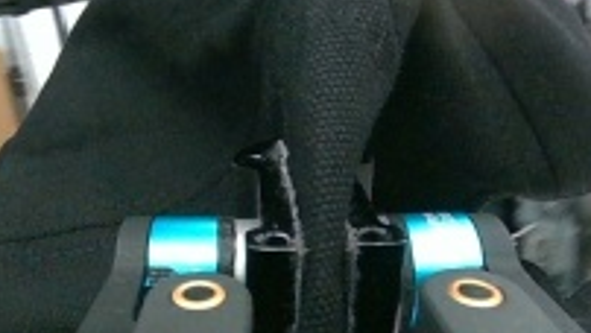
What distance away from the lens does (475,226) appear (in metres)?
0.091

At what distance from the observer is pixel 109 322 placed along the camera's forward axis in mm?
73

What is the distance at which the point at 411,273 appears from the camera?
0.282 feet

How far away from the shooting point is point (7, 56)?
215.4 cm

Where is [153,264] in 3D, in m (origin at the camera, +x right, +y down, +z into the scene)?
(-0.019, 0.013, 0.083)

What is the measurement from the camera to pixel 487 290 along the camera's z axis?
0.077 m

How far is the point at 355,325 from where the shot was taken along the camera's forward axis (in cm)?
8.8

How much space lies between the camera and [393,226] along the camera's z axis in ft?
0.292

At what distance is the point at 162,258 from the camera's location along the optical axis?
8.3 cm

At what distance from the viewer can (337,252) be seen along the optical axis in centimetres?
8.7
